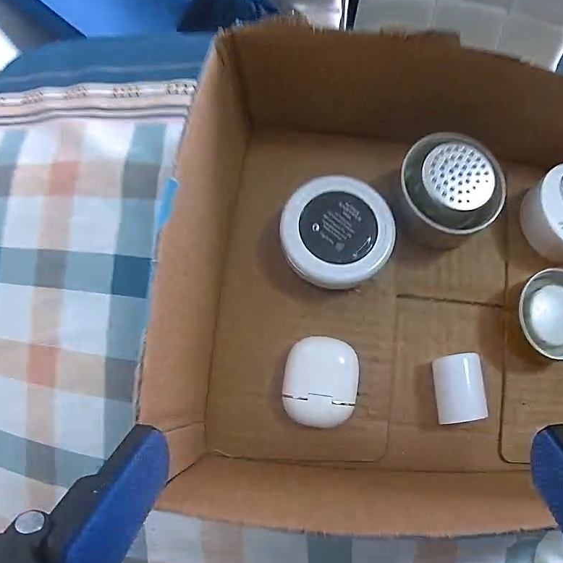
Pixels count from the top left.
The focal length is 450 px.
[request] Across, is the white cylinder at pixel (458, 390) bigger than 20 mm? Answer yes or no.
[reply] Yes
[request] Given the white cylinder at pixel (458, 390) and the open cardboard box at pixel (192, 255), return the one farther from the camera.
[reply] The white cylinder
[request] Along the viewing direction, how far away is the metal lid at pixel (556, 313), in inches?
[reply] About 11.0 in
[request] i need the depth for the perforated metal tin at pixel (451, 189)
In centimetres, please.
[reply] About 25.9 cm
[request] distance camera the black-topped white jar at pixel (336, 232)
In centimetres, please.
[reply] About 27.4 cm
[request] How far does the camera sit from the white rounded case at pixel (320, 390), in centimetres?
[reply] About 26.0 cm
